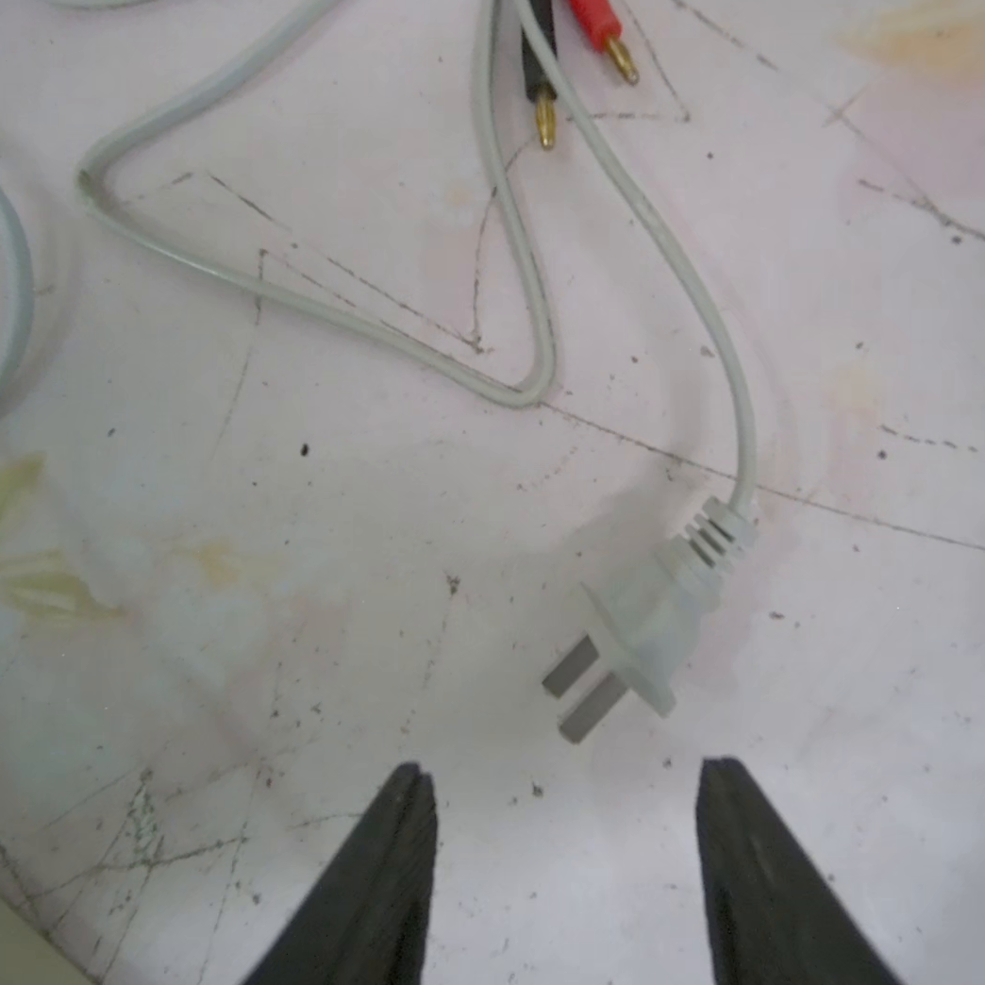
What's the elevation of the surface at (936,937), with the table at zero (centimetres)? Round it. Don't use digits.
Zero centimetres.

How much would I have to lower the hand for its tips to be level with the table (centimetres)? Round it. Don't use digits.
Four centimetres.

